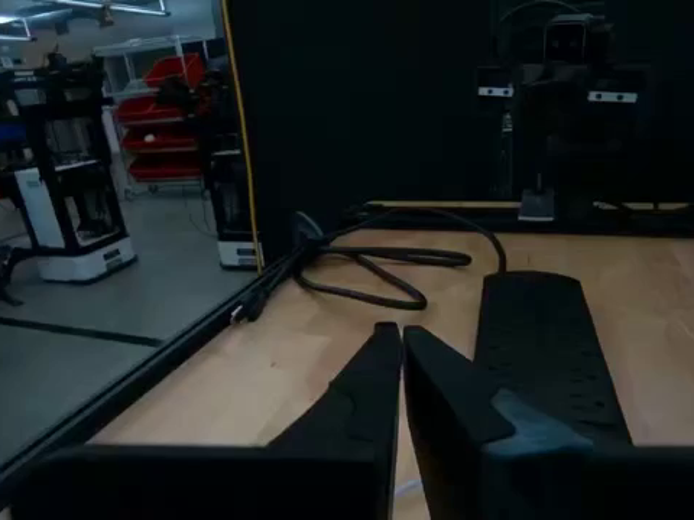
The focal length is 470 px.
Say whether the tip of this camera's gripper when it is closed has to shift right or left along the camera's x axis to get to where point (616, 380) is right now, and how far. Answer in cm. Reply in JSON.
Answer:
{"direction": "right", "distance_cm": 21.0}

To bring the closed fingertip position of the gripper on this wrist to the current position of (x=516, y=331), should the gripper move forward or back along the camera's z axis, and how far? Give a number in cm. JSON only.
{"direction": "forward", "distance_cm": 29.1}

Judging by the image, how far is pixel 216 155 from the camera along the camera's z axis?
264.5cm

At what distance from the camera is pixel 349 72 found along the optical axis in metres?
1.25

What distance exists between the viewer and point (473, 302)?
52.3cm

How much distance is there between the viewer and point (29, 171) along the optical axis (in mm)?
2714

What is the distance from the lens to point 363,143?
129.6 cm

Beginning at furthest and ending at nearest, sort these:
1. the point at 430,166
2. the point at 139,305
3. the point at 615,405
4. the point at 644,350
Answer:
the point at 139,305
the point at 430,166
the point at 644,350
the point at 615,405

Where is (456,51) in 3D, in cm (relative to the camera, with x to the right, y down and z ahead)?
(25.9, -49.6, 110.7)

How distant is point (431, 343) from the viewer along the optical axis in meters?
0.09

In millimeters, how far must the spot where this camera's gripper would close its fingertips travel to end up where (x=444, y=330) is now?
377

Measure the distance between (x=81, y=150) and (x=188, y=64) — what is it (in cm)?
99.4

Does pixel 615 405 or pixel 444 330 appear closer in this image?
pixel 615 405

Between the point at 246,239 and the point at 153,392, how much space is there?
244.1 centimetres

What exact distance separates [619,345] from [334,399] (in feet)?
1.43

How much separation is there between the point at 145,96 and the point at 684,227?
4.25 m

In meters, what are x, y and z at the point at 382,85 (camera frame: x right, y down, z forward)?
(0.092, -0.453, 1.219)

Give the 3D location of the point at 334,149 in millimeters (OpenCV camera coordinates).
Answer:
(-35, -317, 1348)

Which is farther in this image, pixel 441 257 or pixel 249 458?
pixel 441 257

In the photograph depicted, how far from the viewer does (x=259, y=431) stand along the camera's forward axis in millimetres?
365

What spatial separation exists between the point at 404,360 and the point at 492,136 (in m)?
1.13

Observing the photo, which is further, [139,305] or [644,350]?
[139,305]

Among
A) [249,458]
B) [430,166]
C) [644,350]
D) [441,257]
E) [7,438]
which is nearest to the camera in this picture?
[249,458]

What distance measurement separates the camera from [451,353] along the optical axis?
8.9 cm

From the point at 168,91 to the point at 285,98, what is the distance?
1515 millimetres

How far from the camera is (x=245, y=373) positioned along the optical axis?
1.446 feet

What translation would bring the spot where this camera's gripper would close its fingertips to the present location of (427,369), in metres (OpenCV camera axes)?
(0.002, -0.001, -0.028)
